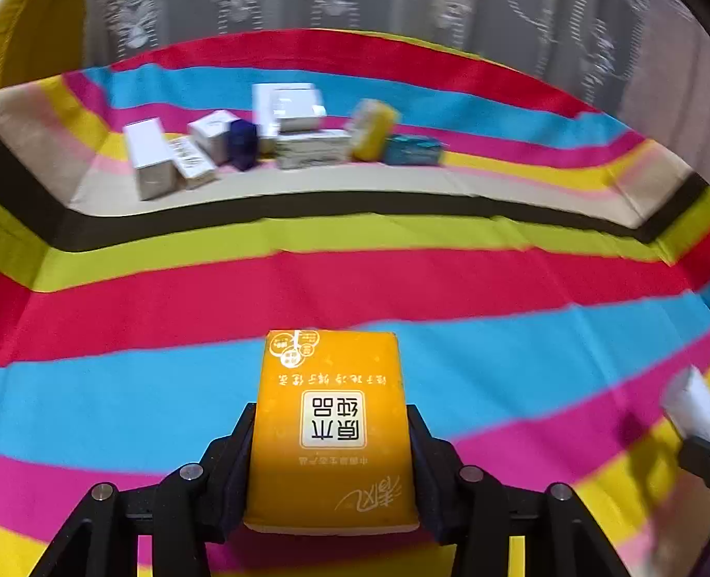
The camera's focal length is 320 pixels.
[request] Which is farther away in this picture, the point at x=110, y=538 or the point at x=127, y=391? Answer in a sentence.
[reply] That's the point at x=127, y=391.
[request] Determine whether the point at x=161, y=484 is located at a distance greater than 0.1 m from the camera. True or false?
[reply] false
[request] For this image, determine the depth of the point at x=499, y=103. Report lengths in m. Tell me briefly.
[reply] About 0.392 m.
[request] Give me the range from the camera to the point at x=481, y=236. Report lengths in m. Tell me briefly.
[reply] Roughly 0.227 m.
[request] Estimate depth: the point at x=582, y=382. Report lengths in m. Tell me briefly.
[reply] Roughly 0.138 m from the viewpoint.
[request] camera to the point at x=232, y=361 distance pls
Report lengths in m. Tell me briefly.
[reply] Looks like 0.127 m.
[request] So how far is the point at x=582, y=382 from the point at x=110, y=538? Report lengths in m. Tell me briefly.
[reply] Just about 0.204 m.
